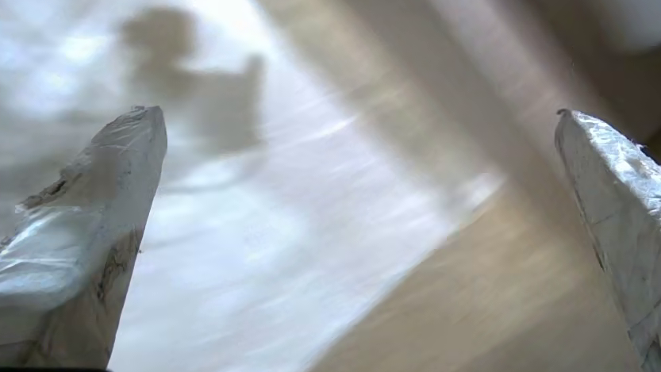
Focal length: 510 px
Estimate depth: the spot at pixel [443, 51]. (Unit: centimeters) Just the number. 67.1
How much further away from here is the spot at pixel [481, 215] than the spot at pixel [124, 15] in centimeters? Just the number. 18.5
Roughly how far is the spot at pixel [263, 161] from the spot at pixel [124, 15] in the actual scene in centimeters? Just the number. 24.4
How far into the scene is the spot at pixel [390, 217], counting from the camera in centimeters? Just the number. 74.3
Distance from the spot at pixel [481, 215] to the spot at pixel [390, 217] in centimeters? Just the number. 14.1
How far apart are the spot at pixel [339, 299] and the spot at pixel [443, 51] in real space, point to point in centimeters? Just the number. 38.7
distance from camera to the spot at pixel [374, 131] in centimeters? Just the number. 69.1
